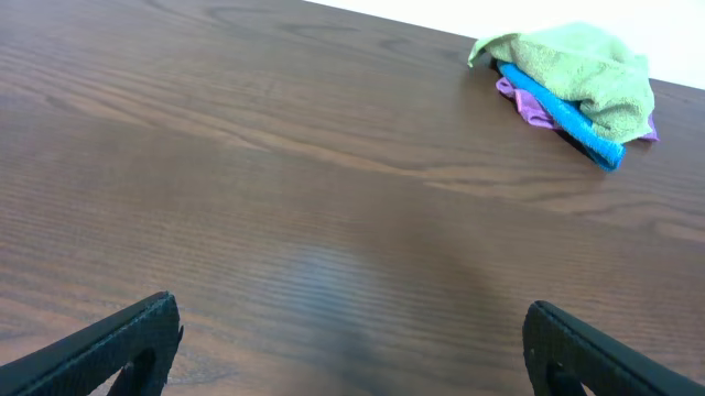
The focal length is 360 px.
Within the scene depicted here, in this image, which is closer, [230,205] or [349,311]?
[349,311]

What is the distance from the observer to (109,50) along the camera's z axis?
1.254 feet

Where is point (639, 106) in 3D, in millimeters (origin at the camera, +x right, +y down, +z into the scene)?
(301, -94, 367)

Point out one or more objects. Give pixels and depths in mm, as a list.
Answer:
- blue cloth [556, 114]: 394 mm
- lime cloth [573, 66]: 391 mm

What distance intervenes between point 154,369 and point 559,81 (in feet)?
1.492

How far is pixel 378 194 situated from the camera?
303 millimetres

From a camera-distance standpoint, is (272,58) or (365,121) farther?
(272,58)

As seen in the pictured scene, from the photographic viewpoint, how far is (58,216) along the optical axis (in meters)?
0.245

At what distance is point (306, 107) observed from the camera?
0.368 metres

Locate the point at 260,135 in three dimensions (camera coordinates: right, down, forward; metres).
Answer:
(-0.082, -0.056, 0.329)

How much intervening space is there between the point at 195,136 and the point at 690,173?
52.6cm

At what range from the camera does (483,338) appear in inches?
9.19

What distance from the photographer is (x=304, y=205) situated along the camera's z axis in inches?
11.19

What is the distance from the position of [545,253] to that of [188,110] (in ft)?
1.118

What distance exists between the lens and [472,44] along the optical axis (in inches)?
20.96

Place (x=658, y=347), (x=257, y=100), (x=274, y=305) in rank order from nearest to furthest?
(x=274, y=305), (x=658, y=347), (x=257, y=100)

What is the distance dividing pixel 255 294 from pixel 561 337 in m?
0.189

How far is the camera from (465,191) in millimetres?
322
